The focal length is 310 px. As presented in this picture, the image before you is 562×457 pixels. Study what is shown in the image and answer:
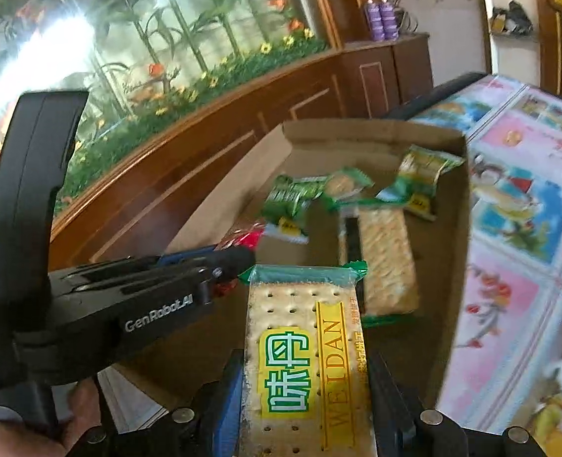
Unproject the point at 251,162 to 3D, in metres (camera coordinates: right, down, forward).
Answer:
(-0.030, -0.069, 0.309)

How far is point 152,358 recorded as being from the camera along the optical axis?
0.198m

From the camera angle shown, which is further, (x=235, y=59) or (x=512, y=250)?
(x=235, y=59)

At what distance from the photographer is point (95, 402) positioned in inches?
4.19

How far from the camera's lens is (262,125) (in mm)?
1057

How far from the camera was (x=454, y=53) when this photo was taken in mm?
1236

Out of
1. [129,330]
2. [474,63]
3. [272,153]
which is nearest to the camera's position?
[129,330]

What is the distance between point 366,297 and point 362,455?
0.321 feet

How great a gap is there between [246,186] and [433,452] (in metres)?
0.278

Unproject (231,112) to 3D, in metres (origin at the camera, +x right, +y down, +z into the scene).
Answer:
(-0.166, -0.388, 0.951)

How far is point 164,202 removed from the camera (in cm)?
90.1

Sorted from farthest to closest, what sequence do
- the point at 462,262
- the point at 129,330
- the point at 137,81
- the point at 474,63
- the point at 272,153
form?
1. the point at 474,63
2. the point at 137,81
3. the point at 272,153
4. the point at 462,262
5. the point at 129,330

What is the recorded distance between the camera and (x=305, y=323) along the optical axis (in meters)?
0.113

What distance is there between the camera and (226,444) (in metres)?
0.069

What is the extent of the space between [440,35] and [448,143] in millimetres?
1536

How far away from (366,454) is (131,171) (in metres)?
0.886

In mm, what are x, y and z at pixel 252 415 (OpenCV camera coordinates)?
(-11, 61, 87)

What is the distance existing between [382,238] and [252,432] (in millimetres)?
147

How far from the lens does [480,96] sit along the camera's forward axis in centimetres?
37.9

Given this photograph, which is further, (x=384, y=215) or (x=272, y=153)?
(x=272, y=153)

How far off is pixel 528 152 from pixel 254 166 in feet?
1.034

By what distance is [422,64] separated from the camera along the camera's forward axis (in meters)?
1.335

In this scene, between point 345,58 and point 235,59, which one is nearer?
point 235,59
